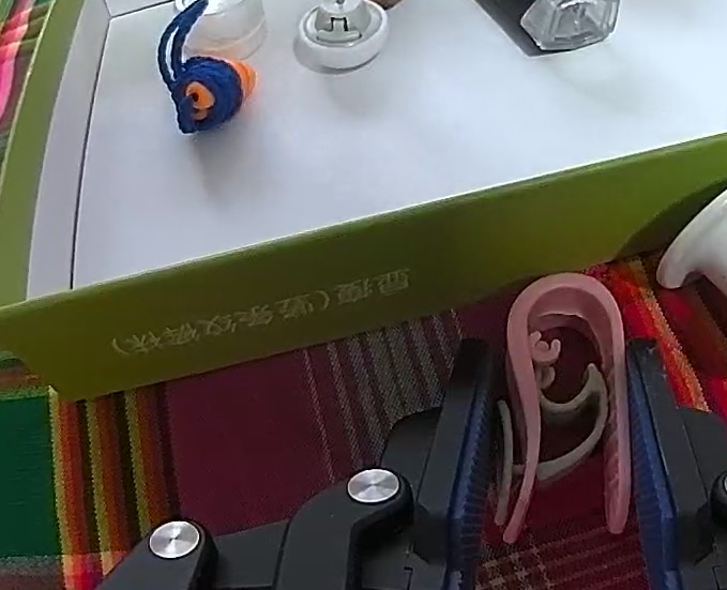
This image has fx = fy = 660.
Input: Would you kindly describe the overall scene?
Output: A black gripper with blue pads is holding a looped pink item above a multicoloured checked cloth. Behind it stands an open green box with a white interior, which contains several small objects, including a blue and orange one.
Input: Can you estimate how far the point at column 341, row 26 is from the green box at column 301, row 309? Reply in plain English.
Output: The distance separating the green box at column 301, row 309 and the point at column 341, row 26 is roughly 8.5 centimetres.
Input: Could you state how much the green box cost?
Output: The price of the green box cannot be determined from the photograph.
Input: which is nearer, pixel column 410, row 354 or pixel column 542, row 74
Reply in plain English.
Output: The nearer to the camera, of pixel column 410, row 354 and pixel column 542, row 74, is pixel column 410, row 354.
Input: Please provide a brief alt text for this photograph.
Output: A robotic gripper holds a pink, curved object beside an open box on a plaid cloth.
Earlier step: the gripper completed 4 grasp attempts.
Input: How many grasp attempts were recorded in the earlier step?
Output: The earlier step recorded 4 grasp attempts.
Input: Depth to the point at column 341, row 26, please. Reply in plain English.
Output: The distance from the camera to the point at column 341, row 26 is 16.7 centimetres.
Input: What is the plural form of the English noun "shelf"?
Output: The plural is "shelves".
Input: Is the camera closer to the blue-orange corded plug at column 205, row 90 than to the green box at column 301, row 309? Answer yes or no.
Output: No
